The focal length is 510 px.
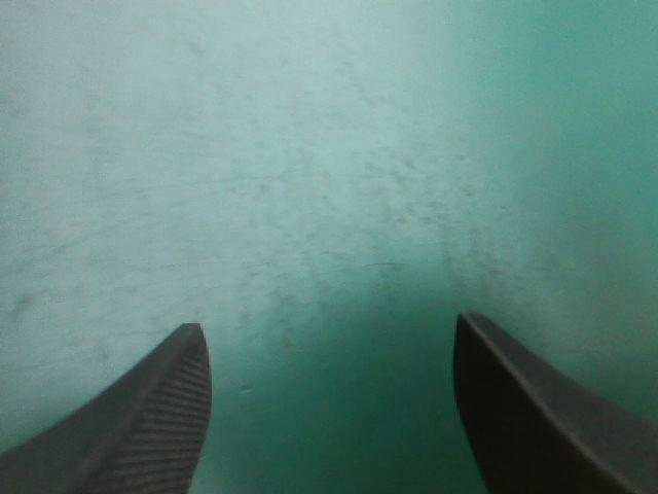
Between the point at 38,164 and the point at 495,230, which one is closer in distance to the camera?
the point at 38,164

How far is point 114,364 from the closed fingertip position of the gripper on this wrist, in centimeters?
12.7

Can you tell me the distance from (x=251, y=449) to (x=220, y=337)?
1.97 inches

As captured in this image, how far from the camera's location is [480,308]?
1.060ft

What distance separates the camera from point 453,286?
31.9 centimetres

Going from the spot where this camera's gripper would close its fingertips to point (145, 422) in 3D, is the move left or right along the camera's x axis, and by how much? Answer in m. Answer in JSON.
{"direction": "left", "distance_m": 0.030}

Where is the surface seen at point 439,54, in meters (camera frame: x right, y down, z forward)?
(0.088, -0.129, 0.395)

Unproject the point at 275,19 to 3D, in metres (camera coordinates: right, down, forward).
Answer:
(-0.032, -0.128, 0.322)

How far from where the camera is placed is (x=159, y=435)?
8.9cm

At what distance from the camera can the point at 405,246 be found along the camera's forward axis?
0.31 meters

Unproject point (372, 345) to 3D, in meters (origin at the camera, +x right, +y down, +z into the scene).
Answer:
(0.025, 0.067, 0.274)

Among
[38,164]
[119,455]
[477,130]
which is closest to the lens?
[119,455]

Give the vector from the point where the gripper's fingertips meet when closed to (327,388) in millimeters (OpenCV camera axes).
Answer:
(-1, 51, 132)

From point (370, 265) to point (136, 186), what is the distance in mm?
133

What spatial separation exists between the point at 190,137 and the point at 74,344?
11.4 centimetres

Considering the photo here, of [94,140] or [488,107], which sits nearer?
[94,140]

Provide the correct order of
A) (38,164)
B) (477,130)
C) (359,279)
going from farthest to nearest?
(477,130) > (359,279) > (38,164)

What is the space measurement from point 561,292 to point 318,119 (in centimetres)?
21.5

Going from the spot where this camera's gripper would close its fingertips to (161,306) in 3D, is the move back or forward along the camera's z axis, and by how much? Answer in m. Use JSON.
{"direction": "forward", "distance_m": 0.106}

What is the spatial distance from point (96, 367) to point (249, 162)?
0.13 m

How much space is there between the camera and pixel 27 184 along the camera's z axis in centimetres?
21.7

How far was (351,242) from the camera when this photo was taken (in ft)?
0.95

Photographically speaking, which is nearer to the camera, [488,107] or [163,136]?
[163,136]

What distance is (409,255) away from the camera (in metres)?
0.31

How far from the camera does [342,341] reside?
0.27m

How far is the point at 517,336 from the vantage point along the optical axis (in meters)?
0.33
